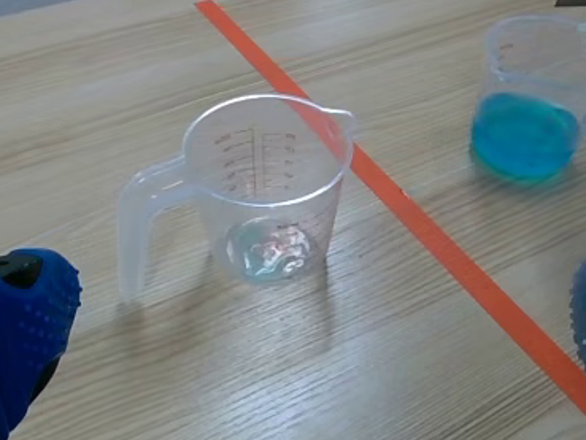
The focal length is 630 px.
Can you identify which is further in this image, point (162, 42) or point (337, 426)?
point (162, 42)

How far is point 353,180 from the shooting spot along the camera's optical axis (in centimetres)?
46.2

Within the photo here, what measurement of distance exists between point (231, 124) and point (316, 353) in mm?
147

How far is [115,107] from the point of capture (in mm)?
519

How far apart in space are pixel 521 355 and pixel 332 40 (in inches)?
14.14

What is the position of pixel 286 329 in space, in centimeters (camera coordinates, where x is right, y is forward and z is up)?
(-0.4, 37.0, -6.6)

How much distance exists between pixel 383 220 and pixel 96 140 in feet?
0.762

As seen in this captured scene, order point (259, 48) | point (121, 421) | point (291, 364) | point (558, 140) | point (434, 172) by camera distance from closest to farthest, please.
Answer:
point (121, 421)
point (291, 364)
point (558, 140)
point (434, 172)
point (259, 48)

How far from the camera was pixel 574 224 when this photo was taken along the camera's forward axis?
0.436 meters

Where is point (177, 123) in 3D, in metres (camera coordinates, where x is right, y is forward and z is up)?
(-0.094, 0.506, 0.078)

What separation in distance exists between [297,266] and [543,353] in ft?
0.501

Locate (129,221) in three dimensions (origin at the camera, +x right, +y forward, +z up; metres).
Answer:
(-0.092, 0.349, -0.001)

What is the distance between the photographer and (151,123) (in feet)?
1.662

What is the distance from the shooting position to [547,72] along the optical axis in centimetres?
48.0

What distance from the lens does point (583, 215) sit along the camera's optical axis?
443 millimetres

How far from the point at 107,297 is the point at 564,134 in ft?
1.065

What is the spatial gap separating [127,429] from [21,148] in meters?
0.260

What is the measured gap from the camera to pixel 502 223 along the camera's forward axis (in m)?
0.435

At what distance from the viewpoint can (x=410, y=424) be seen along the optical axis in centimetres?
32.9

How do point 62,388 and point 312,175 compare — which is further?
point 312,175

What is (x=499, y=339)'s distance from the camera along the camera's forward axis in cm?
36.8

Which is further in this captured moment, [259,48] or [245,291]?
[259,48]

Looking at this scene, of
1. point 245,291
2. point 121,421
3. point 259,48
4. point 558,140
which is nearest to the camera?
point 121,421
